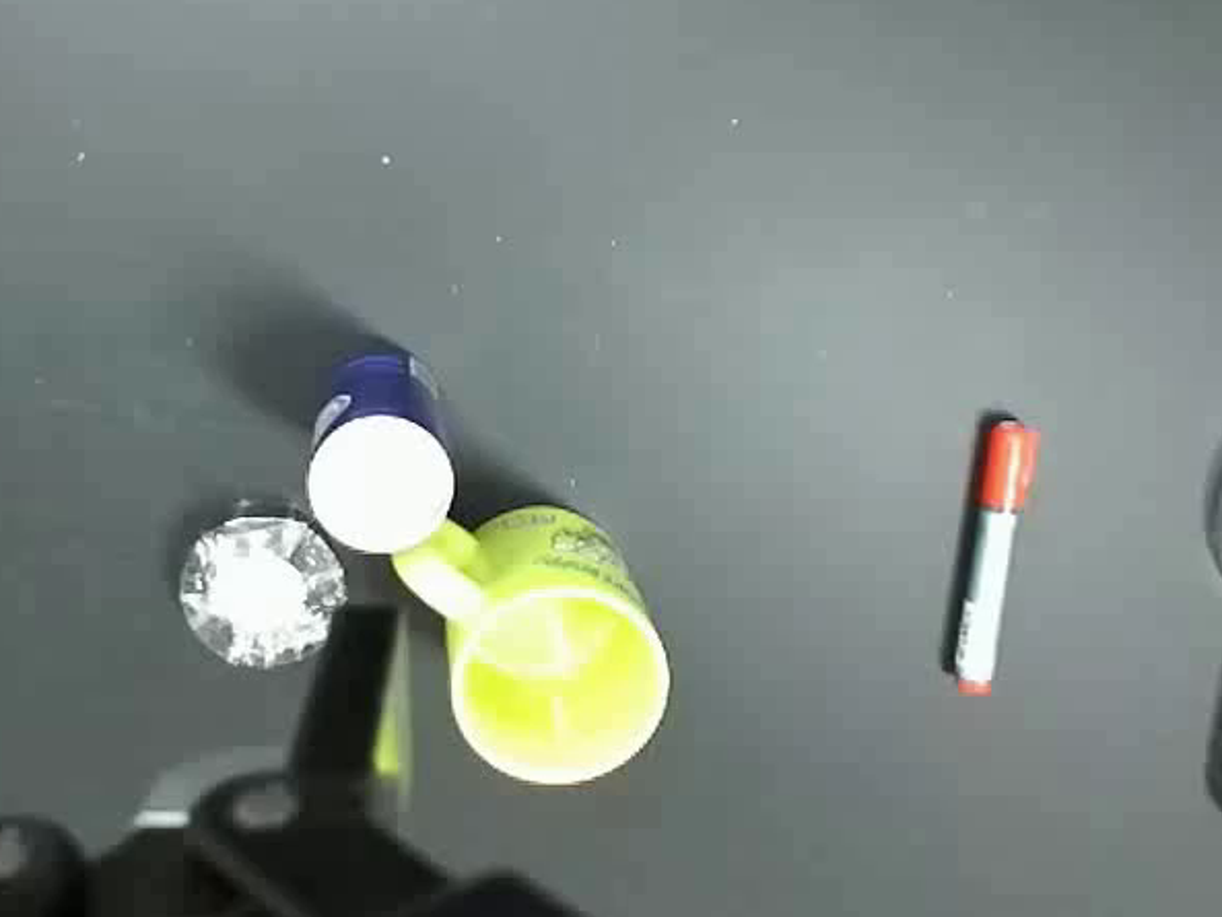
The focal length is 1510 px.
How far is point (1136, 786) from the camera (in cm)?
76.2
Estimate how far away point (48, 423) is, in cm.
63.9
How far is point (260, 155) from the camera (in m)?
0.611
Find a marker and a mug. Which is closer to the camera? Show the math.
Marker: at (1010, 448), depth ≈ 67.7 cm
Mug: at (524, 582), depth ≈ 59.8 cm
Depths: 59.8 < 67.7
Closer to the camera: mug
